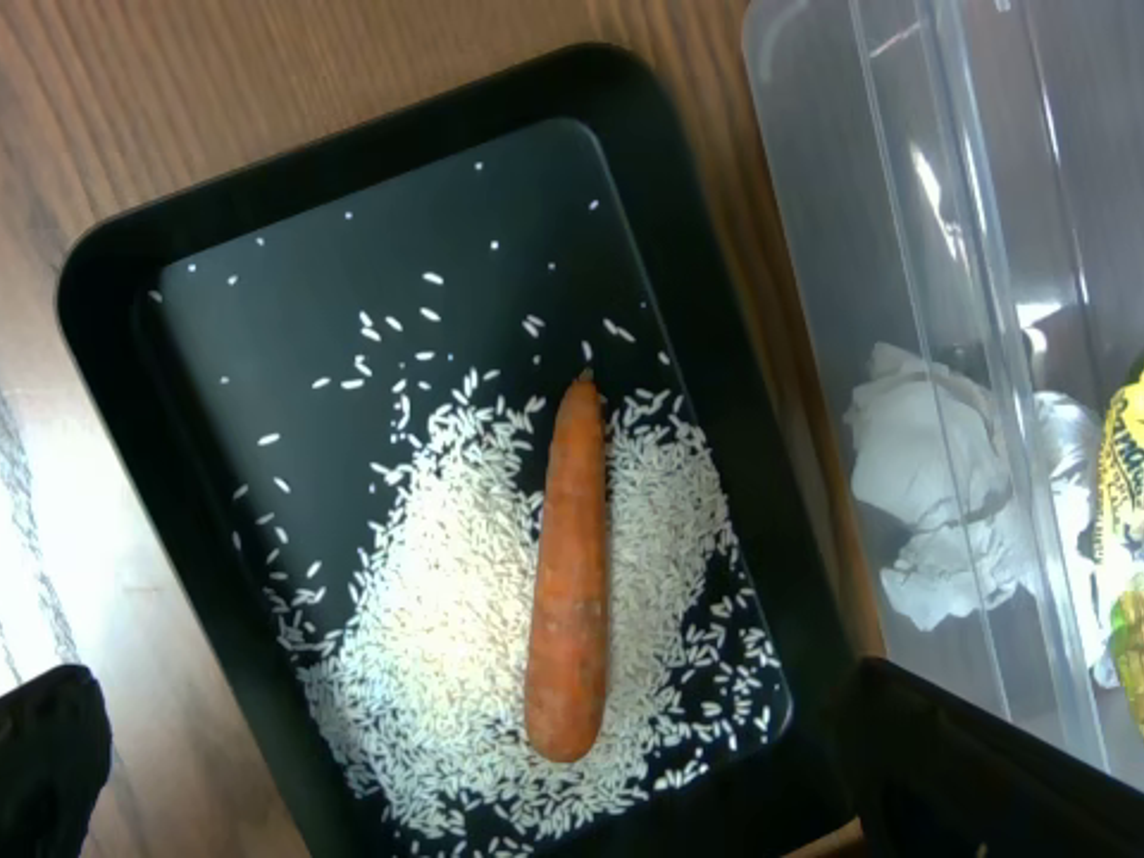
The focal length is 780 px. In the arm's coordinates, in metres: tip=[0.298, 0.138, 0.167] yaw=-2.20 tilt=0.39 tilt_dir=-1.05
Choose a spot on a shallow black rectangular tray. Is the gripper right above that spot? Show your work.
Shallow black rectangular tray: pixel (577, 103)
Where the gripper would land: (376, 477)
Error right in the picture ≈ 0.066 m
Error up in the picture ≈ 0.126 m
Picture right, in the arm's axes = (cos(yaw), sin(yaw)) = (cos(-2.20), sin(-2.20)) = (-0.589, -0.808)
Picture up, in the arm's axes = (-sin(yaw), cos(yaw)) = (0.808, -0.589)
Move = error right × picture right + error up × picture up = 0.066 × (-0.589, -0.808) + 0.126 × (0.808, -0.589) = (0.063, -0.128) m
New position = tip + move = (0.298, 0.138) + (0.063, -0.128) = (0.361, 0.010) m
Length of the move = √(0.063² + (-0.128)²) = 0.143 m
Lined up (within 0.02 m)? 0.143 ≥ 0.02, so no
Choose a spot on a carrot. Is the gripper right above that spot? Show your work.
Carrot: pixel (570, 628)
Where the gripper would land: (376, 477)
Error right in the picture ≈ 0.062 m
Error up in the picture ≈ -0.046 m
Picture right, in the arm's axes = (cos(yaw), sin(yaw)) = (cos(-2.20), sin(-2.20)) = (-0.589, -0.808)
Picture up, in the arm's axes = (-sin(yaw), cos(yaw)) = (0.808, -0.589)
Move = error right × picture right + error up × picture up = 0.062 × (-0.589, -0.808) + (-0.046) × (0.808, -0.589) = (-0.074, -0.023) m
New position = tip + move = (0.298, 0.138) + (-0.074, -0.023) = (0.224, 0.115) m
Length of the move = √((-0.074)² + (-0.023)²) = 0.077 m
Lined up (within 0.02 m)? 0.077 ≥ 0.02, so no
